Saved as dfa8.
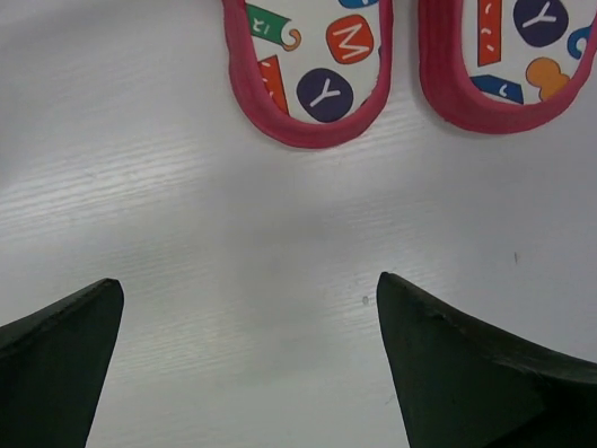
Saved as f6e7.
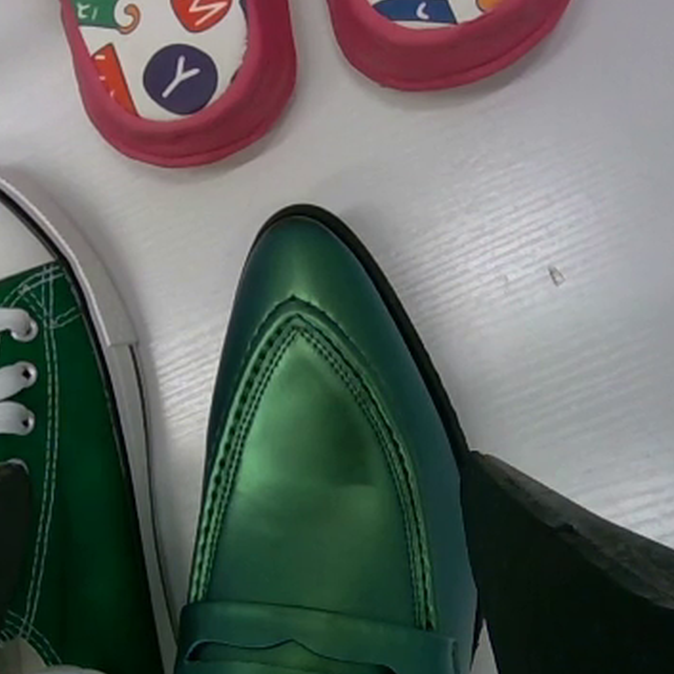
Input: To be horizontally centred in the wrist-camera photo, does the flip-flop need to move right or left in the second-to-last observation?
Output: left
